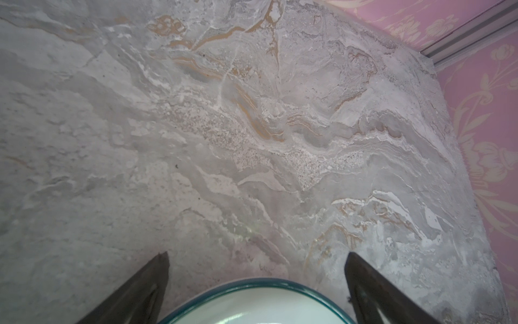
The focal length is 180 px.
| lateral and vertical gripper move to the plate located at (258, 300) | right 0.2 centimetres, down 3.1 centimetres |
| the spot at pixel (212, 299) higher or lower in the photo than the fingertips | lower |
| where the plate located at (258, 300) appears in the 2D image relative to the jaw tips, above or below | below |
